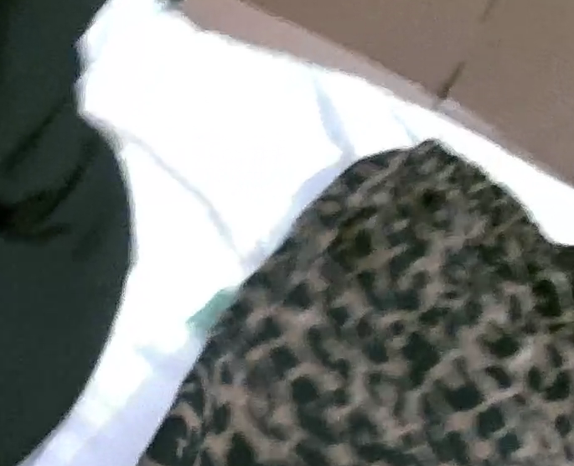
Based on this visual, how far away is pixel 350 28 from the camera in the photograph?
2.044ft

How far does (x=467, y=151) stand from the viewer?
537mm

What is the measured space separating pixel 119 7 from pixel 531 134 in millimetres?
438

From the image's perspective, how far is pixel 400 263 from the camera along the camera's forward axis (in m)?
0.346

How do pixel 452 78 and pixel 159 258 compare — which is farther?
pixel 452 78

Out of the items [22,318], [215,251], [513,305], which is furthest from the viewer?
[513,305]

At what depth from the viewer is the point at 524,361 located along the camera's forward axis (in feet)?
1.150

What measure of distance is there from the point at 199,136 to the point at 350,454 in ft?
0.682

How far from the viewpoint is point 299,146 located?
41.7 centimetres

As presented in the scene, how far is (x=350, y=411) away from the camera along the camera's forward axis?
280mm

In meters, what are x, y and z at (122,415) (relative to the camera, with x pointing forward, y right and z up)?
(0.240, -0.067, -0.074)

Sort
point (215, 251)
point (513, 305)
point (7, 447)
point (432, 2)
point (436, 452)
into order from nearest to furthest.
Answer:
point (7, 447), point (436, 452), point (215, 251), point (513, 305), point (432, 2)

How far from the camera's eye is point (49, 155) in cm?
24.3

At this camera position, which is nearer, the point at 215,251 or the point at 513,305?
the point at 215,251

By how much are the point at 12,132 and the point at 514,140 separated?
0.546 m

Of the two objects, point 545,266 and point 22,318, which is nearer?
point 22,318

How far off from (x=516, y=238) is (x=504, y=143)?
0.256 metres

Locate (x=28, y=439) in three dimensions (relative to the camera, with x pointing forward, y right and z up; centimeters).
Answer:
(20.1, -9.3, -7.4)

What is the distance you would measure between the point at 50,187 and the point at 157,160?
105 mm

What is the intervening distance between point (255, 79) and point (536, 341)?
268 millimetres

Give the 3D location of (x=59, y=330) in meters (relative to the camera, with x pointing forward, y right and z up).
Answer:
(0.233, -0.090, -0.038)

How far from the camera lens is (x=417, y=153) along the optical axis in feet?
1.420

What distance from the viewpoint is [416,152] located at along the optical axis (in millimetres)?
435
